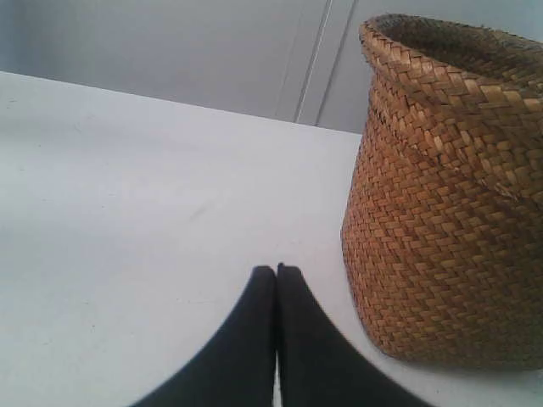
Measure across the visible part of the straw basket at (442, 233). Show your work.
Actual size ≈ 29.6 cm
Opposite edges: (442, 21), (442, 363)
Size in pixels = 363 - 21 = 342 px
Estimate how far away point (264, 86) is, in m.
1.107
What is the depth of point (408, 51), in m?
0.239
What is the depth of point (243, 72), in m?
1.082
